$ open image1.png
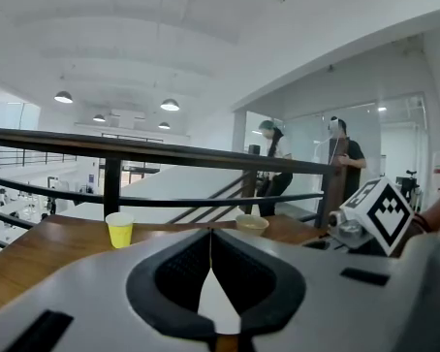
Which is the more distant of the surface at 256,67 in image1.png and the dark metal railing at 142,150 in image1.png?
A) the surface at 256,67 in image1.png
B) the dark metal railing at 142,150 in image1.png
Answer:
A) the surface at 256,67 in image1.png
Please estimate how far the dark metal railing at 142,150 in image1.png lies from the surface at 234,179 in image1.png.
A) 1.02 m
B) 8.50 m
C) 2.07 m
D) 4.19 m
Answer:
C) 2.07 m
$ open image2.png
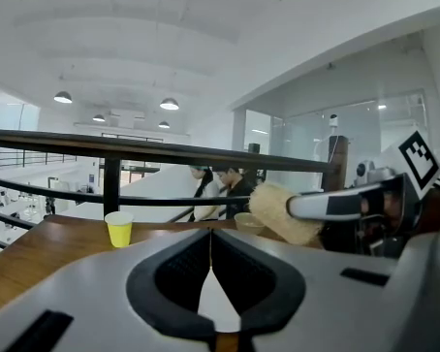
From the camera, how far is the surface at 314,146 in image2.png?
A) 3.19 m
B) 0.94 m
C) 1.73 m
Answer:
A) 3.19 m
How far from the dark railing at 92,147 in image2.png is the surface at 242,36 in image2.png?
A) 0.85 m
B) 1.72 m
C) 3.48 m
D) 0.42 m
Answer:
C) 3.48 m
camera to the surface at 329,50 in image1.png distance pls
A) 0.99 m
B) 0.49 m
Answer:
A) 0.99 m
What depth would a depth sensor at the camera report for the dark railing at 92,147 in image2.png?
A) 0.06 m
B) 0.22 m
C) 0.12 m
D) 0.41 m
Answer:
D) 0.41 m
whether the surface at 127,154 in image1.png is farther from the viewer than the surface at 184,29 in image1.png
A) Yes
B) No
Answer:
B) No
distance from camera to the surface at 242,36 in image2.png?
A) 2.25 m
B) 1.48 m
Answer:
A) 2.25 m
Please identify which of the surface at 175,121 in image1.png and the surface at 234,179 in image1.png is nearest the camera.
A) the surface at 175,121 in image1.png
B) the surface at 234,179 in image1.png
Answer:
B) the surface at 234,179 in image1.png
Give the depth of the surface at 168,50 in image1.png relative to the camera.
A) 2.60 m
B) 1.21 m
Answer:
A) 2.60 m
